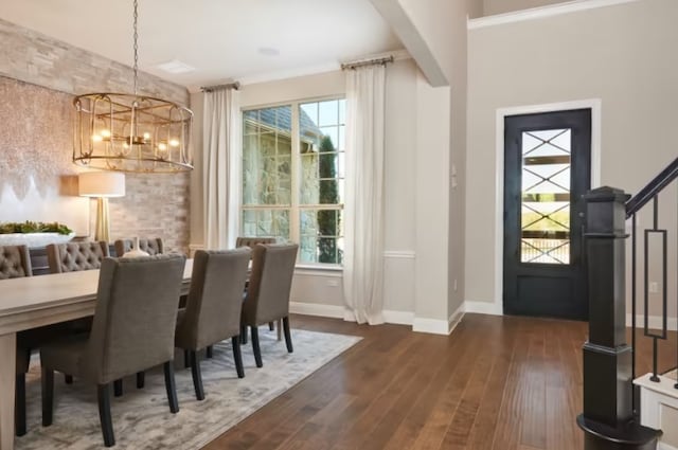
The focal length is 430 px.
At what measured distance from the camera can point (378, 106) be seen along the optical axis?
4887 millimetres

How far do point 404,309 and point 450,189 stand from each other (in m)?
1.46

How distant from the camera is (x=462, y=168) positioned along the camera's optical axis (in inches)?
200

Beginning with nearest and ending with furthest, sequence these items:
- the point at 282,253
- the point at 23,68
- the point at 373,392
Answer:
the point at 373,392 < the point at 282,253 < the point at 23,68

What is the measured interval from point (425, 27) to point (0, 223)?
4.18 meters

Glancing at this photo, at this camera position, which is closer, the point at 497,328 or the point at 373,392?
the point at 373,392

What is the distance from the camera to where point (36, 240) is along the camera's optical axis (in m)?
4.05

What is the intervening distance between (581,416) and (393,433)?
0.94 m

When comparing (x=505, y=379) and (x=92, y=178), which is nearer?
(x=505, y=379)

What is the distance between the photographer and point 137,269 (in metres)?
2.25

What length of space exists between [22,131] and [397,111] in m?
3.88

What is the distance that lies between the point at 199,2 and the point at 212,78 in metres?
2.05

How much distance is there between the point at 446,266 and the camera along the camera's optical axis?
440cm

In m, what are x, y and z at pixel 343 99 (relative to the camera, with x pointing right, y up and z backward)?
(0.06, 1.54, -5.29)

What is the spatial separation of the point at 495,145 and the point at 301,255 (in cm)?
274

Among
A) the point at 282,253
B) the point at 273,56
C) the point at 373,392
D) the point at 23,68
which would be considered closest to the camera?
the point at 373,392

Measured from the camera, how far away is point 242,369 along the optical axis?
320 cm

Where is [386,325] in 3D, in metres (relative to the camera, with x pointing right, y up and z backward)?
(0.52, -1.12, -4.79)

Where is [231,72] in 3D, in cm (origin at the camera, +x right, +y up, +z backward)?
(-140, 199, -564)

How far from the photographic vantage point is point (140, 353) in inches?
94.6

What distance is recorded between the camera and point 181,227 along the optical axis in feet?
20.3

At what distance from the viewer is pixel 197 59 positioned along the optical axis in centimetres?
519

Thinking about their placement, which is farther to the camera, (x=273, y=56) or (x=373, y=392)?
(x=273, y=56)
